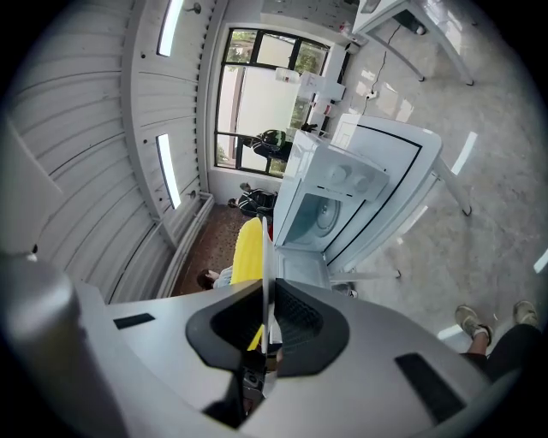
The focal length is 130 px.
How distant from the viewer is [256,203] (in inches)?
84.24

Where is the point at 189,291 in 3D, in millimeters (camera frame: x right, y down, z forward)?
(-1667, 1465, 2087)

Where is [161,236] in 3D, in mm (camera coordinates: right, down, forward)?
(-2215, 379, 2061)

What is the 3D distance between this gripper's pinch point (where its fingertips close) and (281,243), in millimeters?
438

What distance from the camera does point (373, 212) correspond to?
346 mm

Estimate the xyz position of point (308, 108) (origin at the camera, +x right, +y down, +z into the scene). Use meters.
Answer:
(0.824, -2.605, 2.492)

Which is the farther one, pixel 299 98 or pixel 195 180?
pixel 195 180

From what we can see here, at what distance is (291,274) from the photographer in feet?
1.586

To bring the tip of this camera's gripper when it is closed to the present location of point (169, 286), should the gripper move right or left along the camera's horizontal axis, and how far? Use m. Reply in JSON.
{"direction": "left", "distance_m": 1.864}

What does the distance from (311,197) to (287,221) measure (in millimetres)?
276

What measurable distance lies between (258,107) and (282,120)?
2.125 feet

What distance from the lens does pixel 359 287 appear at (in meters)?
1.106

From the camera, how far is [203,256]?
2.686 metres

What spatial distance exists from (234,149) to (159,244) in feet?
9.491

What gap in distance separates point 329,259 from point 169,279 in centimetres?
266.1

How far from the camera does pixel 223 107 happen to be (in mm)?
2430

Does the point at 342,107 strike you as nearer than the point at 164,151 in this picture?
No

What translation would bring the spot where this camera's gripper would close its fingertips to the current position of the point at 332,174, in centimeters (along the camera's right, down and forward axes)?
(14.4, -15.4, 17.2)

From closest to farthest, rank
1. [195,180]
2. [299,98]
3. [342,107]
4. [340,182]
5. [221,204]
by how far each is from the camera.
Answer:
[340,182], [342,107], [299,98], [195,180], [221,204]

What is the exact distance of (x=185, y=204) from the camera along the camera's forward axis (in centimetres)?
285.6

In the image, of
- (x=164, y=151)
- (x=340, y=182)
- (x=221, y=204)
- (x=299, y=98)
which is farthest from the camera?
(x=221, y=204)

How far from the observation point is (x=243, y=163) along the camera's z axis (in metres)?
3.466

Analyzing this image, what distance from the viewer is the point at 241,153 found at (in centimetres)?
325.4

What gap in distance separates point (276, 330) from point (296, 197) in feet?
1.382

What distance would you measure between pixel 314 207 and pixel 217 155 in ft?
11.824

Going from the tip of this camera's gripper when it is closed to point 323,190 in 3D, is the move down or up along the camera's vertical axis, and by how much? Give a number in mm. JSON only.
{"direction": "up", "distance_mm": 131}

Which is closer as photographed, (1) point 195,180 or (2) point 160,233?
(2) point 160,233
